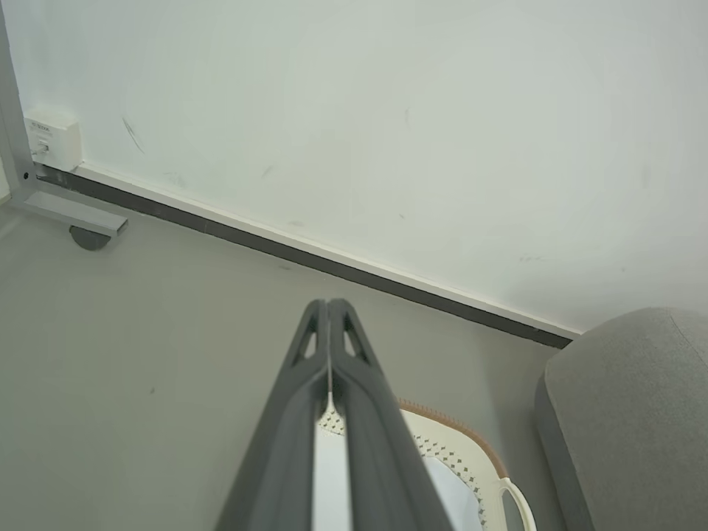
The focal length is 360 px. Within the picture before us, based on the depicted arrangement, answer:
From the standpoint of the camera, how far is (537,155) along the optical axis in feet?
2.168

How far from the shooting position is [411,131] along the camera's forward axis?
0.644 meters

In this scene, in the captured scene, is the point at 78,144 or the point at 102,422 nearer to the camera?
the point at 102,422

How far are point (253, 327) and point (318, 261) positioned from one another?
232mm

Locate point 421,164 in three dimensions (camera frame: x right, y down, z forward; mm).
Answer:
(123, -184, 681)

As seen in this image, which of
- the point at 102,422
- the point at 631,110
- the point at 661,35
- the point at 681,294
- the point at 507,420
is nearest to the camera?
the point at 102,422

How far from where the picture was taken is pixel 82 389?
1.555ft

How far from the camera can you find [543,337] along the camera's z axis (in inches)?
36.75

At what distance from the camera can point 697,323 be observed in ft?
1.780

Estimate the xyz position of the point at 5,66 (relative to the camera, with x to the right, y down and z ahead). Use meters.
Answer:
(-0.487, -0.283, 0.453)

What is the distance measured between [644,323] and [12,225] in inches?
43.26

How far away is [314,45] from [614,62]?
1.484ft

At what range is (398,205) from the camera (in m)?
0.735

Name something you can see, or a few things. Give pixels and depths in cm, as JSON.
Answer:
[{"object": "basket", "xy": [460, 449], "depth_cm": 49.5}]

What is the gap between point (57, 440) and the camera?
16.48 inches

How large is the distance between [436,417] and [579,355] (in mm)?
316

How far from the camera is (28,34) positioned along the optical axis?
1.831ft
